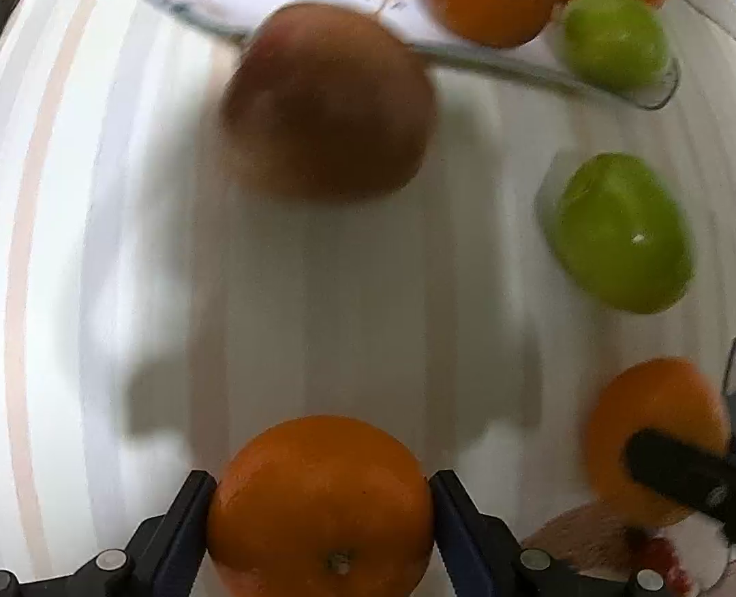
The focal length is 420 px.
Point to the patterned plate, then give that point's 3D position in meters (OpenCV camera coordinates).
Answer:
(624, 97), at (0.118, -0.096, 0.148)

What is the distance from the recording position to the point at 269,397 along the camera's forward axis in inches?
5.23

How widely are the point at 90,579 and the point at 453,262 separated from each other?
5.64 inches

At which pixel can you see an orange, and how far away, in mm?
(317,539), 78 mm

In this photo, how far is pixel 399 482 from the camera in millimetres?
90

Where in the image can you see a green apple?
[621,233]

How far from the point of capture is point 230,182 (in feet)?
0.465

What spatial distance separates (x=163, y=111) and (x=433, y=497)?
0.551 feet

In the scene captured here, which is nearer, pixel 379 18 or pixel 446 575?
pixel 446 575

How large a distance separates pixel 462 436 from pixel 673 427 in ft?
0.255

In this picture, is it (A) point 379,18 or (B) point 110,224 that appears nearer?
(B) point 110,224

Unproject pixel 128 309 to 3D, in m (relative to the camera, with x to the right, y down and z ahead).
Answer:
(-0.084, 0.001, 0.130)

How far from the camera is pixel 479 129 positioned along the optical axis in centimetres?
16.1

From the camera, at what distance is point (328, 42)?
0.288 feet

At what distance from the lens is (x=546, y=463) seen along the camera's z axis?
0.145 metres

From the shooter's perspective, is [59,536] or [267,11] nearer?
[59,536]

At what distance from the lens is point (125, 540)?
116 millimetres

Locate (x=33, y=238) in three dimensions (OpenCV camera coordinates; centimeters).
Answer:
(-13.1, -3.1, 12.7)

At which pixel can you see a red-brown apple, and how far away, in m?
[328,103], 0.091 m

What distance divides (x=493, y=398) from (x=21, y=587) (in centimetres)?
15.4

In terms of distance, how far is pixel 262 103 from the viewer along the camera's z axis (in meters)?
0.091
